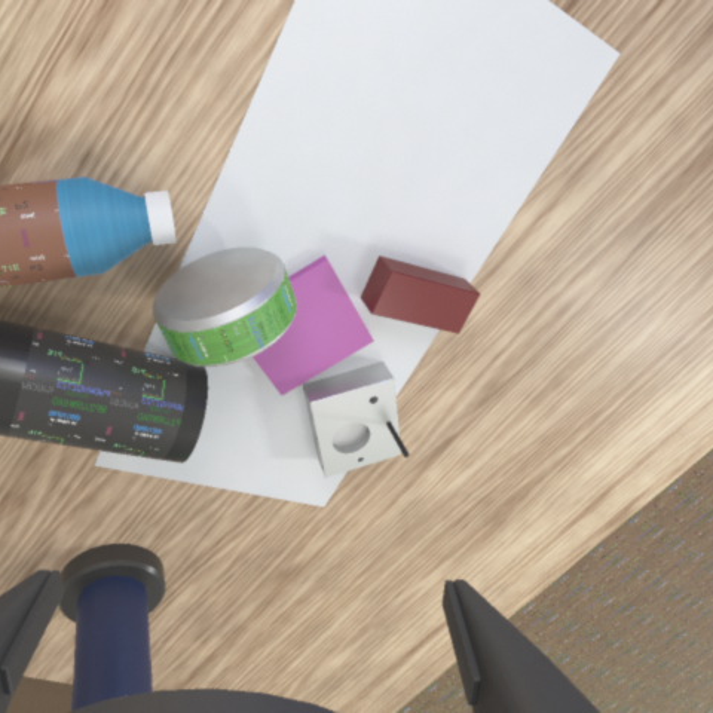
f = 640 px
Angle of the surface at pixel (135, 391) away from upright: 43 degrees
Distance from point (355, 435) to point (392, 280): 14.8 cm
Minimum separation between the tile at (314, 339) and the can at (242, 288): 1.0 cm
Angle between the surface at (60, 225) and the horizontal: 27 degrees
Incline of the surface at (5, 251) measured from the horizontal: 5 degrees
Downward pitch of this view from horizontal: 51 degrees
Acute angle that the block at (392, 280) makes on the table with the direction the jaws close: 20 degrees
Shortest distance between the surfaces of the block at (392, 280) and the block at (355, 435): 4.9 cm
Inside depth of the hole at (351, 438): 0.9 cm
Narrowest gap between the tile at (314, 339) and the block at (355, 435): 0.6 cm
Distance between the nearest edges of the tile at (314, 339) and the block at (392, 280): 0.7 cm
